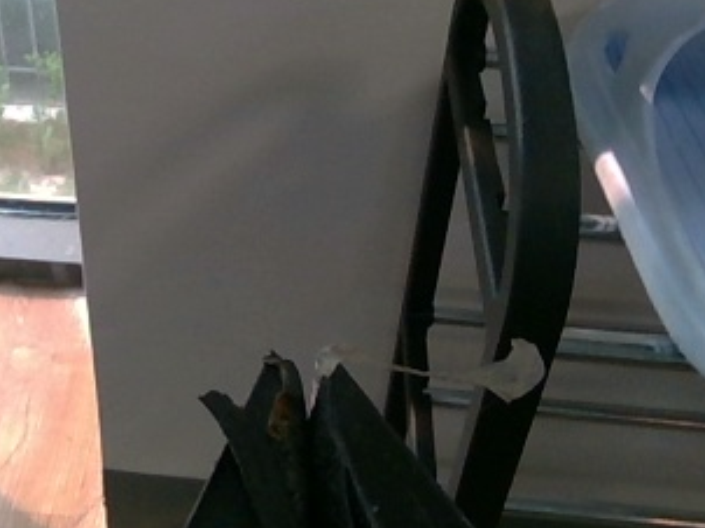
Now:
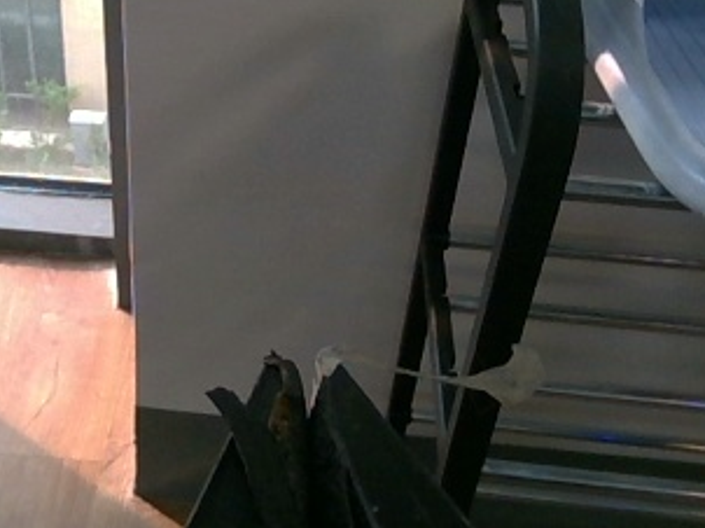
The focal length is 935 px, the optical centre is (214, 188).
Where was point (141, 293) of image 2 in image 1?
[101, 356]
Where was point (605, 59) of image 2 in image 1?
[607, 160]
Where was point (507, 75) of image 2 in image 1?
[490, 180]
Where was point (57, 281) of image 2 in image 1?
[30, 311]
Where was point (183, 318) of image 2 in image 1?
[147, 384]
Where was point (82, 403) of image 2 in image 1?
[53, 449]
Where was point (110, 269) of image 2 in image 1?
[86, 297]
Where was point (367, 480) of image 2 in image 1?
on the gripper
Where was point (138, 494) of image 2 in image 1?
out of view
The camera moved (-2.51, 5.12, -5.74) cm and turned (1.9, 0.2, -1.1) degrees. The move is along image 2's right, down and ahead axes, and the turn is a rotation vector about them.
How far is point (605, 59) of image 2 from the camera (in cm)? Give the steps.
In image 1: (607, 160)
Lens distortion: small
With the camera's turn undone = (607, 160) rotated by (-1.9, -0.2, 1.1) degrees = (603, 199)
Disparity in y = 199 - 59 = 140 px
Pixels from centre = 199 - 188 = 11 px
Depth = (focal length × move down - pixels from centre × move ahead) / disparity = (935 × 5.12 - 11 × (-5.74)) / 140 = (4787.2 - (-63.14)) / 140 = 4850.34 / 140 = 34.6 cm
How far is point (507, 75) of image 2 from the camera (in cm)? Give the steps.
In image 1: (490, 180)
Lens distortion: small
With the camera's turn undone = (490, 180) rotated by (-1.9, -0.2, 1.1) degrees = (486, 216)
Disparity in y = 216 - 75 = 141 px
Pixels from centre = 216 - 188 = 28 px
Depth = (focal length × move down - pixels from centre × move ahead) / disparity = (935 × 5.12 - 28 × (-5.74)) / 141 = (4787.2 - (-160.72)) / 141 = 4947.92 / 141 = 35.1 cm
